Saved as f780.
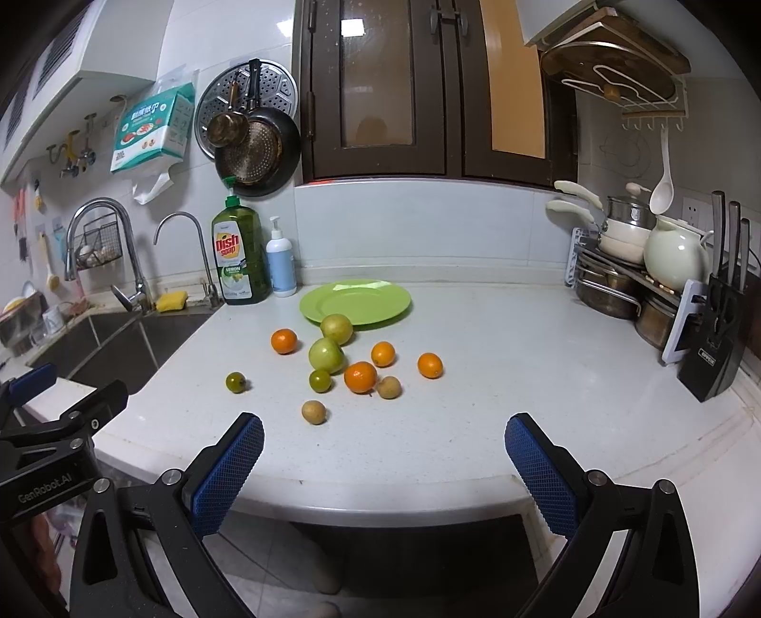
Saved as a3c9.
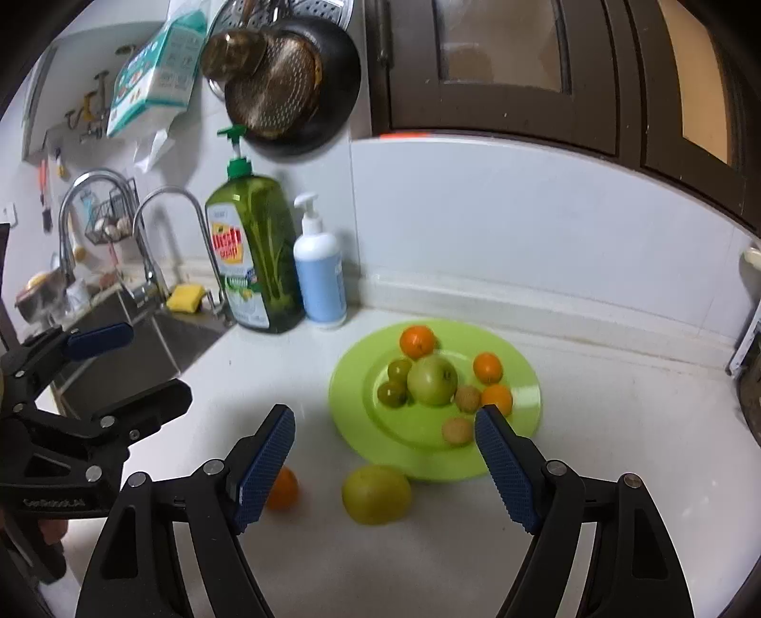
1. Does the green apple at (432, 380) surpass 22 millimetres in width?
Yes
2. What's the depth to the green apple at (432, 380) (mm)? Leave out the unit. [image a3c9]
268
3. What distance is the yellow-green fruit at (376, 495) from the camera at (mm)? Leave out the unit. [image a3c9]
176
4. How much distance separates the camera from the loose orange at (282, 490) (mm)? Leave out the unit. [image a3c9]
191
